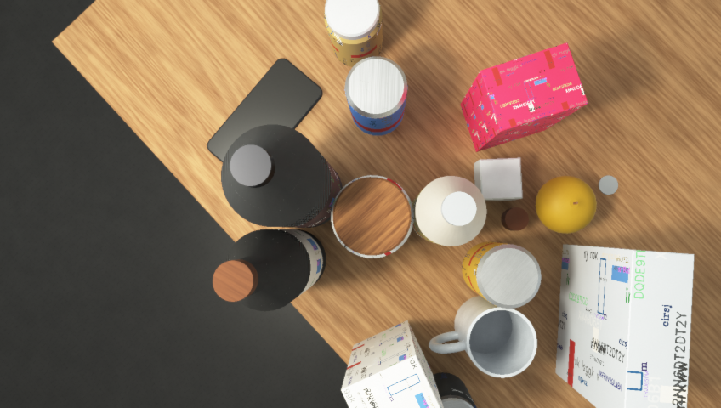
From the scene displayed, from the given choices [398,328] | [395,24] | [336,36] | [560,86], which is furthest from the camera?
[395,24]

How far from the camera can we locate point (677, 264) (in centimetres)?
51.0

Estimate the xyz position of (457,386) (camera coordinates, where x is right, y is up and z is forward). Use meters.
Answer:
(0.109, -0.204, 0.653)

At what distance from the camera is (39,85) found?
4.992ft

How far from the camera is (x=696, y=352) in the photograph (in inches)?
27.65

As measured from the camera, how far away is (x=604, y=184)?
71.4 centimetres

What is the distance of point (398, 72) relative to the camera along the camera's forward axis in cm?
61.0

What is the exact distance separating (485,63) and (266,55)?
275mm

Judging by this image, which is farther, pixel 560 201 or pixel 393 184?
pixel 560 201

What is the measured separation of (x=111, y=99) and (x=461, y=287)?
1.649ft

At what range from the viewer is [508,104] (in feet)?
1.867

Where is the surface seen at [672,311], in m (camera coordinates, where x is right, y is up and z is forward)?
(0.272, -0.094, 0.508)

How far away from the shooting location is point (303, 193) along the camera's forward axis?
0.479 metres

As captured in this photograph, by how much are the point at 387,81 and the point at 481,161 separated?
15.3cm

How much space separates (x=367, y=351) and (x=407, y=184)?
8.32 inches

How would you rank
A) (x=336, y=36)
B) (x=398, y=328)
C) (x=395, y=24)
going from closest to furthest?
(x=336, y=36)
(x=398, y=328)
(x=395, y=24)

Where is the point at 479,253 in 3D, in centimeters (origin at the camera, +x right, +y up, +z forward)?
(12.9, -5.4, 62.9)

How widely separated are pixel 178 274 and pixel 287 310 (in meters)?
0.295

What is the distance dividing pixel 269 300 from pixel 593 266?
0.336 m

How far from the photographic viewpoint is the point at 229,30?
744 millimetres

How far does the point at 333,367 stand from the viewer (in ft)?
4.781

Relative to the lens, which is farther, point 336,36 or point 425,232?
point 336,36
